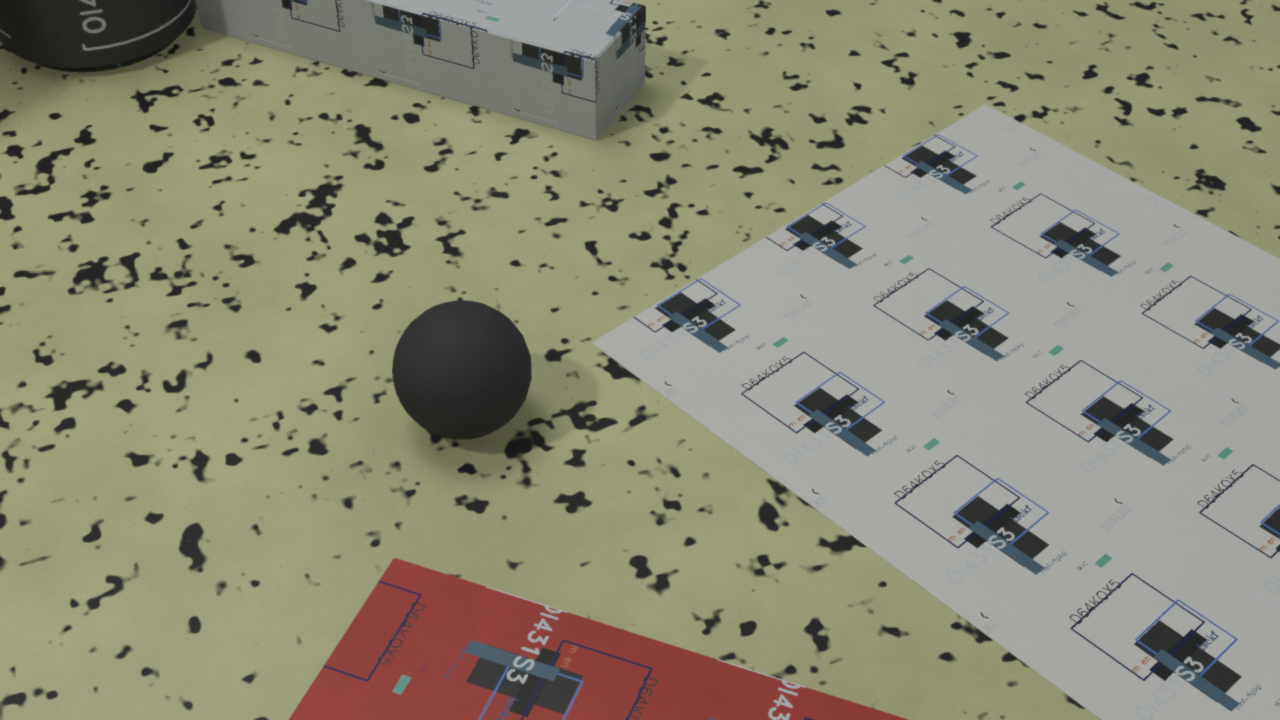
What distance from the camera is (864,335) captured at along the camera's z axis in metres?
0.557

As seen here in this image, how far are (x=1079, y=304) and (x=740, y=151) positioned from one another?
143mm

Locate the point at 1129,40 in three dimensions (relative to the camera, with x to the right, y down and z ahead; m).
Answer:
(0.205, -0.134, 0.697)

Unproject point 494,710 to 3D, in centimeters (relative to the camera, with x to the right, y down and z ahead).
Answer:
(-3.7, 8.9, 42.1)

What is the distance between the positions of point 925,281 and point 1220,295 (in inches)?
4.00

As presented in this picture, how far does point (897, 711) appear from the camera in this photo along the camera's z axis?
446 mm

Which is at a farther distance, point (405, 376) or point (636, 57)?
point (636, 57)

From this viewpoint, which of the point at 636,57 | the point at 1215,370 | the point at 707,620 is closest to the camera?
the point at 707,620

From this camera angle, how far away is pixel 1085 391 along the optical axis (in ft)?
1.766

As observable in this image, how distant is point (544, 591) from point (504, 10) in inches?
10.25

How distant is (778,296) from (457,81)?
0.549ft

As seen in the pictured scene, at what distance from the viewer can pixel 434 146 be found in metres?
0.635

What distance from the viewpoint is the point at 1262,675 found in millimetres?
456

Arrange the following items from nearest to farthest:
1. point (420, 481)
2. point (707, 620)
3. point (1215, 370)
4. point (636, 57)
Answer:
point (707, 620) → point (420, 481) → point (1215, 370) → point (636, 57)

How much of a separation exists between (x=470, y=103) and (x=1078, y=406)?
267mm

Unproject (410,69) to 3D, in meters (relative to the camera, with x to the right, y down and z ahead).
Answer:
(-0.091, -0.115, 0.658)

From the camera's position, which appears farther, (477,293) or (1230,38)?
(1230,38)

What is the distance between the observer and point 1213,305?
571 mm

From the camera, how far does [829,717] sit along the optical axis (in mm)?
420

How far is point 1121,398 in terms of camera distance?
21.11 inches

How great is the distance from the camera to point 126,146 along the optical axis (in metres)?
0.633

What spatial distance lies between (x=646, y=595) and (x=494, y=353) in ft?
0.279

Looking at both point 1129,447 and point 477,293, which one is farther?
point 477,293
